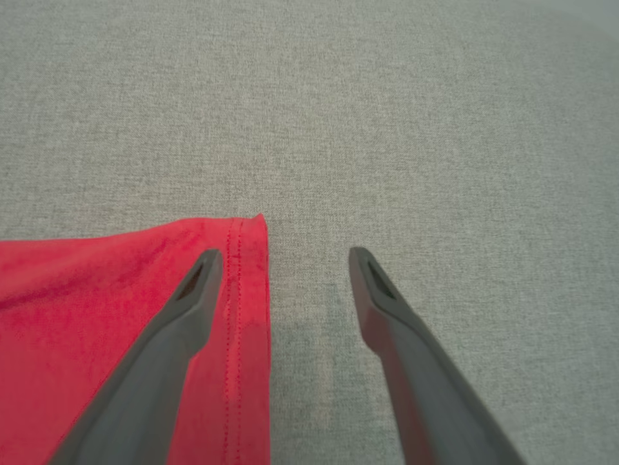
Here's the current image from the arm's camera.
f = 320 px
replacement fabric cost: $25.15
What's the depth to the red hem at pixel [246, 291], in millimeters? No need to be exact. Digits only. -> 147
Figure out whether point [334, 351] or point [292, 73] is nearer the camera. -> point [334, 351]
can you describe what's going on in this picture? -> a piece of red fabric with a stitched edge lies on a grey, woven-looking surface. two dark gripper fingers reach in from the bottom, one over the fabric and the other over the bare surface. nothing else is lying around.
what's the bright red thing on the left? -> it's a piece of red cloth with a stitched edge.
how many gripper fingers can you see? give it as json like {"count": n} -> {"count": 2}
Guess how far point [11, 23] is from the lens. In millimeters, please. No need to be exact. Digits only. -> 168
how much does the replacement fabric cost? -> it's $25.15
